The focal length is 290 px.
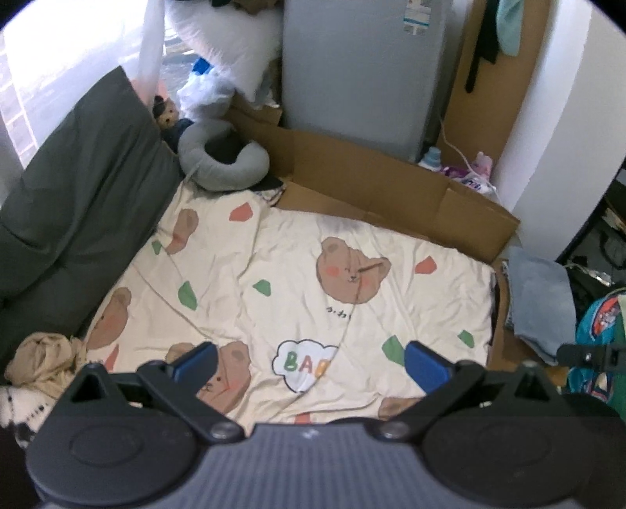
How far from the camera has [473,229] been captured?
2.262 ft

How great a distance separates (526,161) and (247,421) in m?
0.89

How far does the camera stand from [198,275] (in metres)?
0.67

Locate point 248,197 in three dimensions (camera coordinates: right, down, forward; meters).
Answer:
(-0.168, -0.199, 0.765)

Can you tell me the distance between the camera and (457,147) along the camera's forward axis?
812mm

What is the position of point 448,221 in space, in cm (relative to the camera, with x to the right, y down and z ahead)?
(38.1, -13.5, 71.9)

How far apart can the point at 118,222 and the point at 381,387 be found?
2.336ft

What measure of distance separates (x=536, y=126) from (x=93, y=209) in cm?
109.9

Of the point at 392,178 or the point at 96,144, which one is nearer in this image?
the point at 96,144

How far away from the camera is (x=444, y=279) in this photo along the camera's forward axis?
2.259ft

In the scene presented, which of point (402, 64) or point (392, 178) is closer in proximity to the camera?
point (402, 64)

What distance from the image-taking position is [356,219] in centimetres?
83.4

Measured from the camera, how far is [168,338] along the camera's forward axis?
584mm

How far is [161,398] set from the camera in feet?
0.22

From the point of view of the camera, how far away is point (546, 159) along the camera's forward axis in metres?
0.47

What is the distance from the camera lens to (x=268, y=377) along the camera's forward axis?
0.53 meters

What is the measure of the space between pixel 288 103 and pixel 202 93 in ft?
0.84

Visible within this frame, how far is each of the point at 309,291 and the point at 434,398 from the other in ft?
1.92

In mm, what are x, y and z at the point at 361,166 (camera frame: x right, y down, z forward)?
(145, -291, 764)

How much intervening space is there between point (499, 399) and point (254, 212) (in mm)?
746

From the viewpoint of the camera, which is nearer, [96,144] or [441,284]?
[96,144]
